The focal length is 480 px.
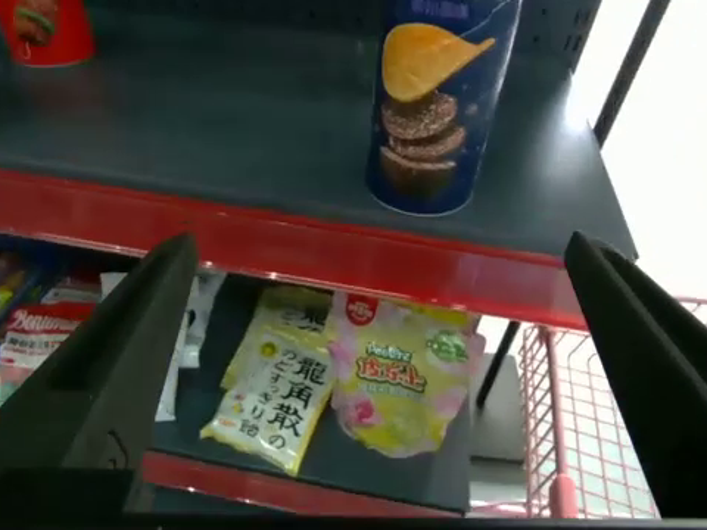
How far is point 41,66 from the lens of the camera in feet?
1.294

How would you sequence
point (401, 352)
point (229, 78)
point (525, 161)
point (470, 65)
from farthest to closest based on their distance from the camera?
point (401, 352) > point (229, 78) > point (525, 161) > point (470, 65)

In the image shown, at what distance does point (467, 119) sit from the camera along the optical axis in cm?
23.3

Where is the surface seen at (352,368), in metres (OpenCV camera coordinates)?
(-0.002, 0.119, 0.549)

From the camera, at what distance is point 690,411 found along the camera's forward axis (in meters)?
0.079

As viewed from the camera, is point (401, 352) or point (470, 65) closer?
point (470, 65)

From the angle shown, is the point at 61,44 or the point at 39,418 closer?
the point at 39,418

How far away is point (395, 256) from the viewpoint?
27.5 centimetres

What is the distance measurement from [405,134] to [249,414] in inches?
18.44

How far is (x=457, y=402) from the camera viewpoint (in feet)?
1.749

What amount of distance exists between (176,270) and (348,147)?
9.31 inches

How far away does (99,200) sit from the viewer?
0.284 m

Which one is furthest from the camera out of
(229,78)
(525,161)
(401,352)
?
(401,352)

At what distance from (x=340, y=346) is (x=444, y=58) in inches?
15.06

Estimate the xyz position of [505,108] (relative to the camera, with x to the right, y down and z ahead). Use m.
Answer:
(0.121, -0.125, 0.387)

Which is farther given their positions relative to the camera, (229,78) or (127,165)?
(229,78)

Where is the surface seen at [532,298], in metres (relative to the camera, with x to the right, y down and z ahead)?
(0.101, 0.019, 0.275)

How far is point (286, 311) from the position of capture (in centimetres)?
72.3

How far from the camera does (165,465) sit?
595 millimetres

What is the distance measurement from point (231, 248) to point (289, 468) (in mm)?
386

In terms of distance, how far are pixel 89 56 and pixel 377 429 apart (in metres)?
0.489

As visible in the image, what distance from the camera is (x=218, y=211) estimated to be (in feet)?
0.911

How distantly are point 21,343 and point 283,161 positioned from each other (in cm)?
54.9
